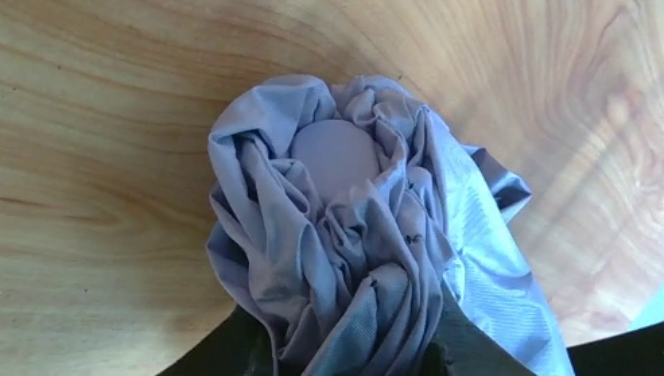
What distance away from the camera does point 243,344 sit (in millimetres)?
92

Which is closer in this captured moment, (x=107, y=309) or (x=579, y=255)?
(x=107, y=309)

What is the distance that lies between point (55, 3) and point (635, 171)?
323 millimetres

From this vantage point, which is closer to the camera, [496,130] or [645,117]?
[496,130]

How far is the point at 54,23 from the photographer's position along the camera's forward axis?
8.6 centimetres

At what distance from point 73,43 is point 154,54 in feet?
0.043

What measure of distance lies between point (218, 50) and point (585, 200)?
0.242 metres

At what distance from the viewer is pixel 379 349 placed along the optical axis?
0.095m

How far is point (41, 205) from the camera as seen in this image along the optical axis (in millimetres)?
100

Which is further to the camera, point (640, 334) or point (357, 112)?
point (640, 334)

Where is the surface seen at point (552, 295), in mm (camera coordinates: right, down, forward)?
(141, 69, 362)

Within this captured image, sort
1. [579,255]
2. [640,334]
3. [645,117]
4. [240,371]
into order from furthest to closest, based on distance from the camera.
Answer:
1. [579,255]
2. [645,117]
3. [640,334]
4. [240,371]

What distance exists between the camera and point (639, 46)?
8.95 inches

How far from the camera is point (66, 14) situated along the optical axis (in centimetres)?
8.6

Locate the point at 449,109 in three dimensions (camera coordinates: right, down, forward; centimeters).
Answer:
(3.3, -2.2, 16.5)

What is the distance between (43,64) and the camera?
0.289 feet

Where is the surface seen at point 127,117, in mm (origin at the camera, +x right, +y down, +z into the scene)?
(-35, -12, 102)

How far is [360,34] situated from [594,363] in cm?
12.6

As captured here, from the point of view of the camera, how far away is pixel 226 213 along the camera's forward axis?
0.106 meters

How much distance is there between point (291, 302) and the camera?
0.323ft

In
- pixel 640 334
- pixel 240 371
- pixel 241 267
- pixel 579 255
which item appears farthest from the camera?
pixel 579 255

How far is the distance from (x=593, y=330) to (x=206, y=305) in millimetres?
493

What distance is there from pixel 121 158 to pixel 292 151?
3.0cm
